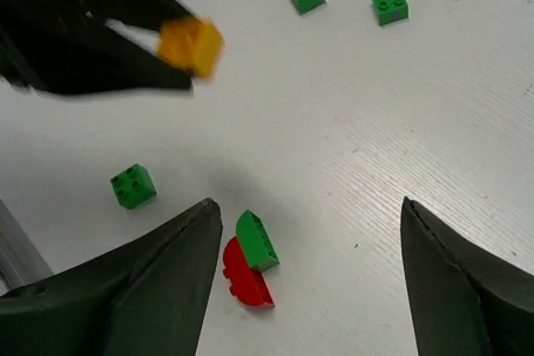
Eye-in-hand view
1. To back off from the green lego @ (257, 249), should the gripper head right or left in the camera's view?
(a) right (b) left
(a) right
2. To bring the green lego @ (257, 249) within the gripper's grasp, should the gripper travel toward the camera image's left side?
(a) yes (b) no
(a) yes
